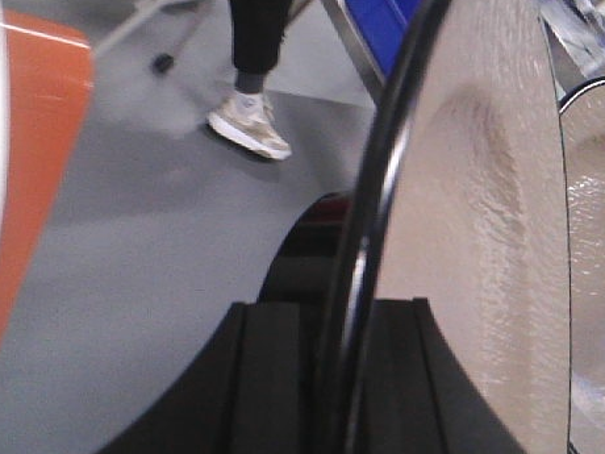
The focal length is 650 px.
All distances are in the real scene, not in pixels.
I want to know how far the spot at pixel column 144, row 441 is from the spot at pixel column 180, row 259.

1.48 m

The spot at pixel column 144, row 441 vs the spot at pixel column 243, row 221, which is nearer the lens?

the spot at pixel column 144, row 441

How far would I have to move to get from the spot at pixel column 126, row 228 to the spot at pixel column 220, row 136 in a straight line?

0.49 m

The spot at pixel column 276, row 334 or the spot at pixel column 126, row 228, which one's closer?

the spot at pixel column 276, row 334

